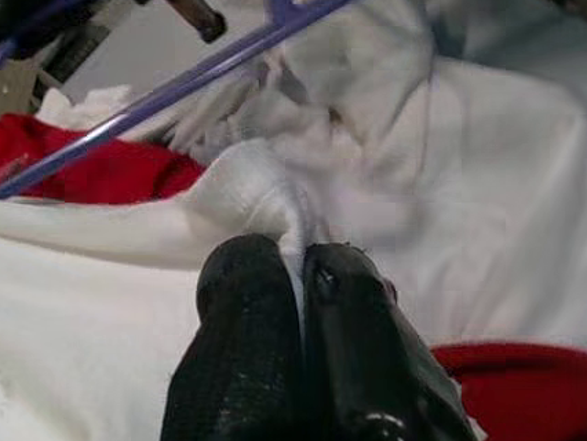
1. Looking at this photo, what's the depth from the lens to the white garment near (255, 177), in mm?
95 millimetres.
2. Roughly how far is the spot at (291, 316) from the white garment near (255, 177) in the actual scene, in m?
0.031 metres.
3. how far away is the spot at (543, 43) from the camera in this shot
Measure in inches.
8.9 inches.
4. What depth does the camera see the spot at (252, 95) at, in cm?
27.4 centimetres.
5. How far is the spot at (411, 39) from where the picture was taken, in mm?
245 millimetres.
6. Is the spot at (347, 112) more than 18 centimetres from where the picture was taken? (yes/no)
Yes.
